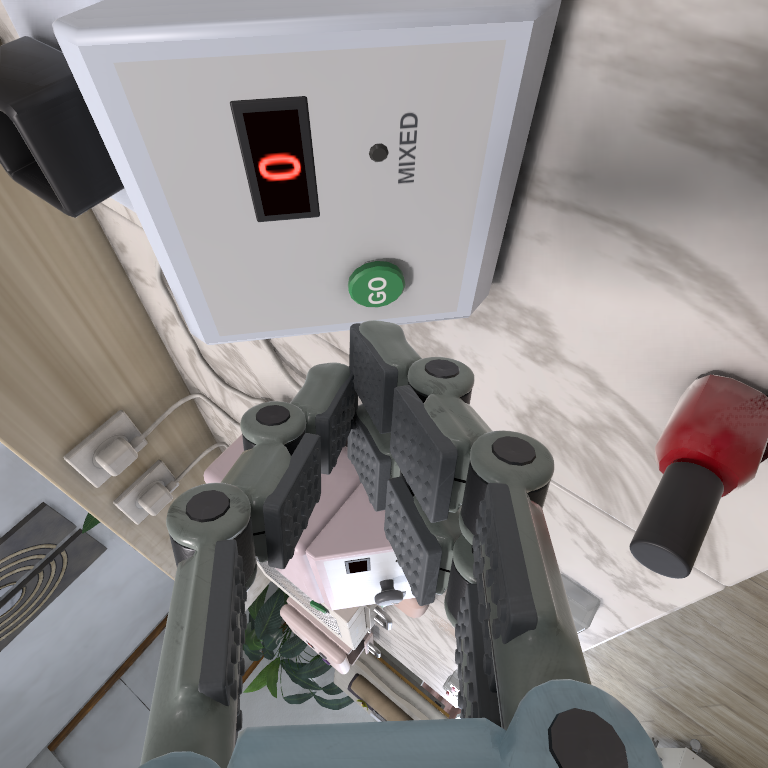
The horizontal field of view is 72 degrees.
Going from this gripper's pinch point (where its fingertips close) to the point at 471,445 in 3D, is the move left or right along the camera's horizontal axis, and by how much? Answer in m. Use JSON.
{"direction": "right", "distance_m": 0.025}

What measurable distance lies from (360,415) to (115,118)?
0.103m

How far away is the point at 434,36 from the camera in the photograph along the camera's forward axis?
136mm

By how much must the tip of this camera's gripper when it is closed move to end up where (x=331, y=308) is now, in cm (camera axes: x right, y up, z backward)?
(-1.3, 3.6, -6.9)

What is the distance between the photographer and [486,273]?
8.60 inches

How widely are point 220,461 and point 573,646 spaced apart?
0.447 metres

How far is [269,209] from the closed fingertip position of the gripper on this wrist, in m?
0.072

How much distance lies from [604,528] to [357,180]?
10.51 inches

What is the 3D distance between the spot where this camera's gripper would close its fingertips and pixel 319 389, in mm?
15

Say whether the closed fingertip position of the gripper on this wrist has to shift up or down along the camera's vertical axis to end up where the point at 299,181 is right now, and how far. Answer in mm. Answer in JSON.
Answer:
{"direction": "up", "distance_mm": 68}

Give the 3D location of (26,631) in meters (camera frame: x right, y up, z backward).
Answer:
(-2.528, -1.750, -3.739)

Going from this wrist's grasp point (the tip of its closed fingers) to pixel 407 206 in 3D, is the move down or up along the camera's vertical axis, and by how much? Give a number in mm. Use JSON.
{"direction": "up", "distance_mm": 66}

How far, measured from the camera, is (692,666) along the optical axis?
2070mm

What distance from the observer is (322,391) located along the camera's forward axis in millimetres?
132

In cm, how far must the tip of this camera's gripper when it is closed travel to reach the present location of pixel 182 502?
5.8

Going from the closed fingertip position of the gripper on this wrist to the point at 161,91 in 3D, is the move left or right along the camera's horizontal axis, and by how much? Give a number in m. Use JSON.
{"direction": "left", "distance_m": 0.049}

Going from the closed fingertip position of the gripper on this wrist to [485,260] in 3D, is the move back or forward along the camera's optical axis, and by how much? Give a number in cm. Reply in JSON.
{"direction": "forward", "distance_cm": 6.3}

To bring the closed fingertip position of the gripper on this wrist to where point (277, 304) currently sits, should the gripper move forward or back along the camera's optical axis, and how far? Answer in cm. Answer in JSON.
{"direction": "forward", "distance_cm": 6.2}

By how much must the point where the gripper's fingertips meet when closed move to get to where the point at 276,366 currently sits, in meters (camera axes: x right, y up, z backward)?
(-0.085, 0.021, -0.312)

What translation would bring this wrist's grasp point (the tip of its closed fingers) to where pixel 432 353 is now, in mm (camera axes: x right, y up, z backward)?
(37, 24, -169)
